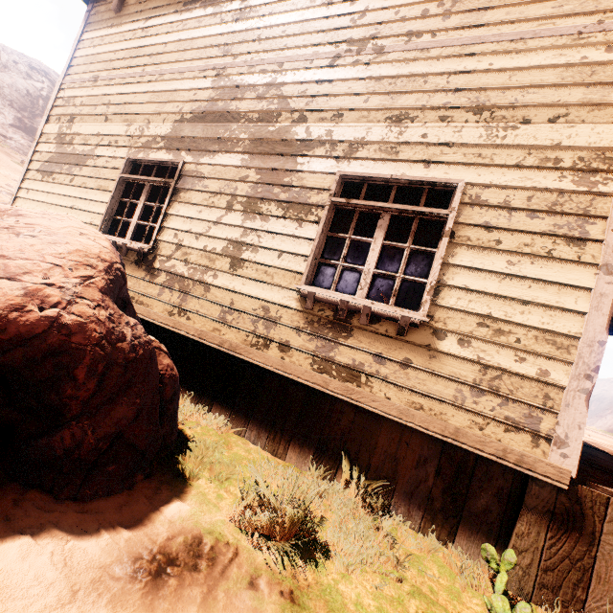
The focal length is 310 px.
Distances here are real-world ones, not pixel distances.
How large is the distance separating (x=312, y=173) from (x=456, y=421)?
3.18 metres

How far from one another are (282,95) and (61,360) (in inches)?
166

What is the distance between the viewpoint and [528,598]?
7.68 ft

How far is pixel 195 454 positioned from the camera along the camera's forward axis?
8.73 feet

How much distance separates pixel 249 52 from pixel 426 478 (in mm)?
6120

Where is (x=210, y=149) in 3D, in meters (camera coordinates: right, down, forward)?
(-1.45, -2.35, 4.60)

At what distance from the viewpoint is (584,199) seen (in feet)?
8.87

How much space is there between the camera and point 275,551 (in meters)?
2.03

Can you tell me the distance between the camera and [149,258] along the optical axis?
466 cm

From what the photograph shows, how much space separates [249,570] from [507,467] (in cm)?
223

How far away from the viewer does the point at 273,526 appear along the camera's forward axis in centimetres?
212

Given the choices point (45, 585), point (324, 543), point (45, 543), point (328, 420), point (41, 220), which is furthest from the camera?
point (328, 420)

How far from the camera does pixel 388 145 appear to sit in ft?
11.6

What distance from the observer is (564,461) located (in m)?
2.40

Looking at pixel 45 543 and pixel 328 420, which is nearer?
pixel 45 543

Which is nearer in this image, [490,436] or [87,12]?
[490,436]

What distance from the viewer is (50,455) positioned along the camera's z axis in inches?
74.7

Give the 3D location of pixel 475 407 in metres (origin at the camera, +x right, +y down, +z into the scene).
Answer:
(1.49, 0.89, 2.71)

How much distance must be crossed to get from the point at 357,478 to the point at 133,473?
202cm

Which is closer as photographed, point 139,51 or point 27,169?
point 139,51

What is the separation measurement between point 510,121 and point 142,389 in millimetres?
4161

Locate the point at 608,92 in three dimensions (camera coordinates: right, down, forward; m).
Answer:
(2.75, -1.95, 2.79)

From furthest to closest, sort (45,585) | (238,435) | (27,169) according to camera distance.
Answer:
(27,169)
(238,435)
(45,585)
